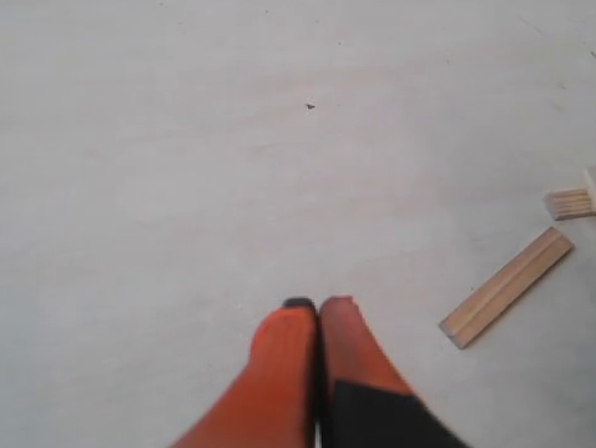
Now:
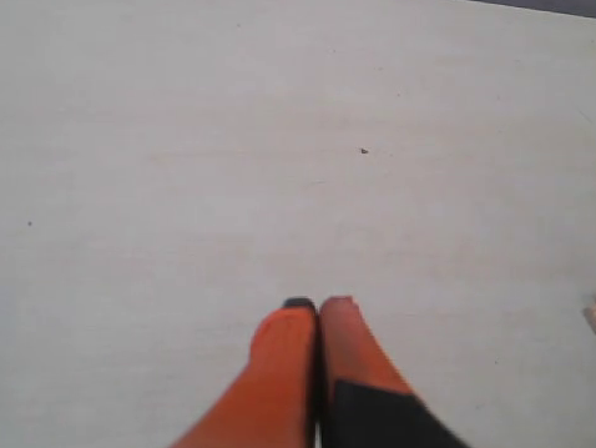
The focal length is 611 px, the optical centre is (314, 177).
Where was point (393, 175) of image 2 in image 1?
[343, 124]
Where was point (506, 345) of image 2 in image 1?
[479, 270]
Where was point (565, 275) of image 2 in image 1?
[532, 191]
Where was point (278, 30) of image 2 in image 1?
[206, 1]
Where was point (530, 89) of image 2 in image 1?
[475, 12]
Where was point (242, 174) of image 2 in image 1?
[187, 151]
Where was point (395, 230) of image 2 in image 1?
[352, 178]
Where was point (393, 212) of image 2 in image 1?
[347, 162]
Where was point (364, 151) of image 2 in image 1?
[311, 106]
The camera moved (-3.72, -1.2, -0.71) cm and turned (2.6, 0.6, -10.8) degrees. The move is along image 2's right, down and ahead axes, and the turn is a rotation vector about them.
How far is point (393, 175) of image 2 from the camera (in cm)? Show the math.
Same point in image 1: (343, 124)
Lens distortion: small
Without the rotation = (343, 124) rotated by (-2.6, -0.6, 10.8) degrees = (343, 157)
Shift in x = 343 - 393 = -50 px
Pixels from centre = 343 - 314 = 29 px
Depth = (focal length · move right - pixels from centre · move ahead) / shift = (611 · (-3.72) - 29 · (-0.71)) / (-50) = (-2272.92 - (-20.59)) / (-50) = -2252.33 / (-50) = 45.0 cm
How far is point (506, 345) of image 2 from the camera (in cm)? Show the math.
Same point in image 1: (479, 270)
Lens distortion: small
Without the rotation = (479, 270) rotated by (-2.6, -0.6, 10.8) degrees = (451, 327)
Shift in x = 451 - 506 = -55 px
Pixels from centre = 451 - 314 = 137 px
Depth = (focal length · move right - pixels from centre · move ahead) / shift = (611 · (-3.72) - 137 · (-0.71)) / (-55) = (-2272.92 - (-97.27)) / (-55) = -2175.65 / (-55) = 39.6 cm
